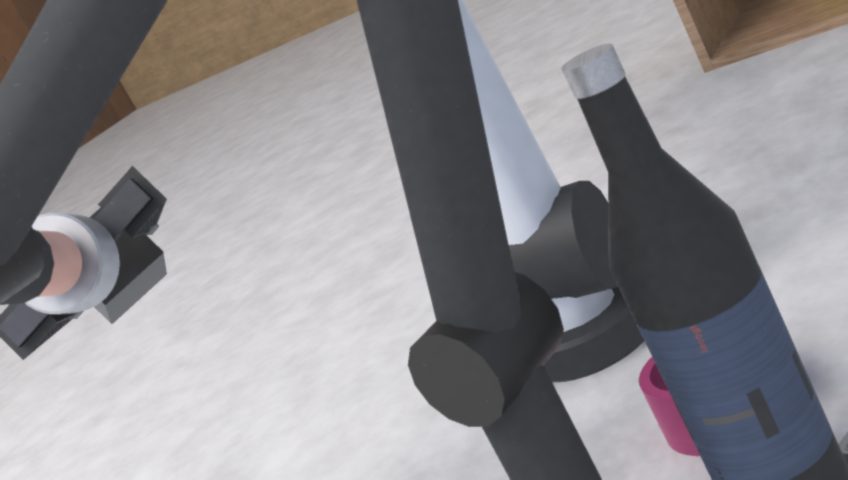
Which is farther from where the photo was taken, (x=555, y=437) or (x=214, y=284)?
(x=214, y=284)

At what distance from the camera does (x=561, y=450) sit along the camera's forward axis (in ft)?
2.264

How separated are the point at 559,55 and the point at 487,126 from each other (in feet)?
4.063

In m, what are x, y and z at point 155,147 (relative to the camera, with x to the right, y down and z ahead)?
(-0.786, -0.271, 3.663)

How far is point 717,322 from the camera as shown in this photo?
2.215ft

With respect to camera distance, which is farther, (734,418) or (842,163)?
(842,163)

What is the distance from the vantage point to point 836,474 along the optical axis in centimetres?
71.8

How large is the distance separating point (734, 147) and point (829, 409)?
1.882 feet

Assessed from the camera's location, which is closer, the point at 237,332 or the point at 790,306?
the point at 790,306

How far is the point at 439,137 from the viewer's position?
1.982ft

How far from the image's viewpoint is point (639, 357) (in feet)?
3.334

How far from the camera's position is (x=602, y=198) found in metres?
1.056

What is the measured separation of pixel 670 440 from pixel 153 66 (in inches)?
167.47

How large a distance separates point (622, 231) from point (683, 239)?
0.034 metres

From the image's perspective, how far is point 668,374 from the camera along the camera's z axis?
2.320 feet

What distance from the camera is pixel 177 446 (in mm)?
1339

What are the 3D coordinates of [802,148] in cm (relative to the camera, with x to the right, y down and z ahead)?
(38.0, -9.2, 125.5)
